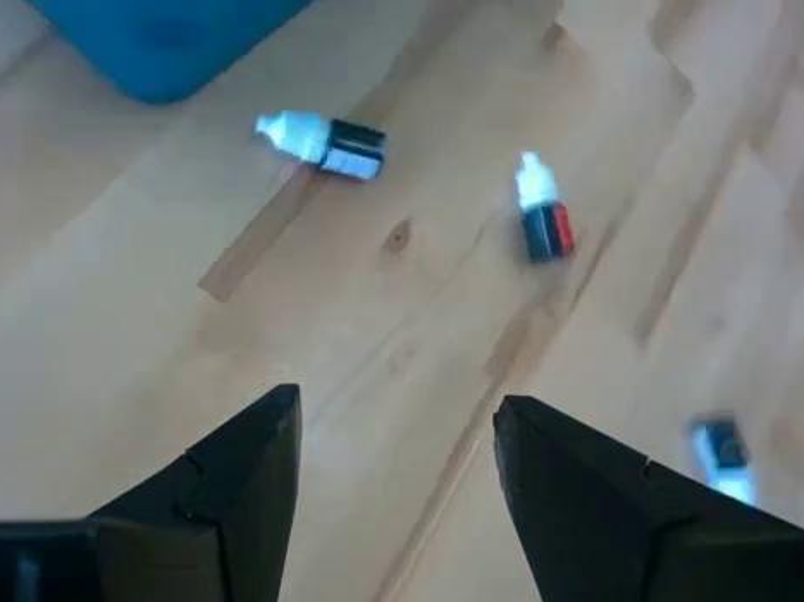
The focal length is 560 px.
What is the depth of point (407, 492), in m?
0.21
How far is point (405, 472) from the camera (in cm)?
21.1
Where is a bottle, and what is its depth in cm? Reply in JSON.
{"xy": [338, 145], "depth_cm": 20.6}
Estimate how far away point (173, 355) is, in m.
0.19
